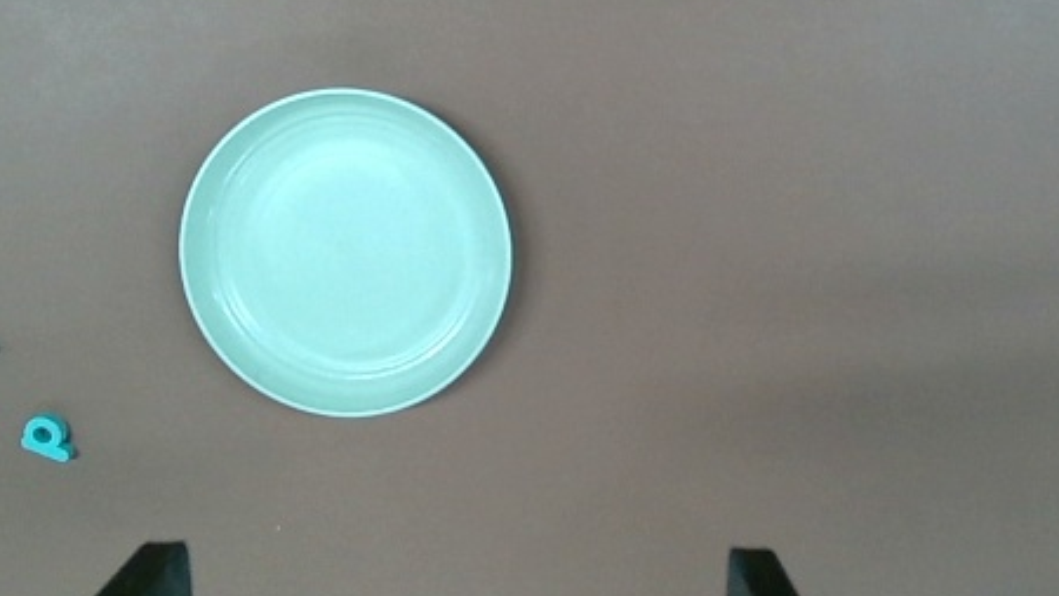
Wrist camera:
The green plate has a width of 19.8 centimetres.
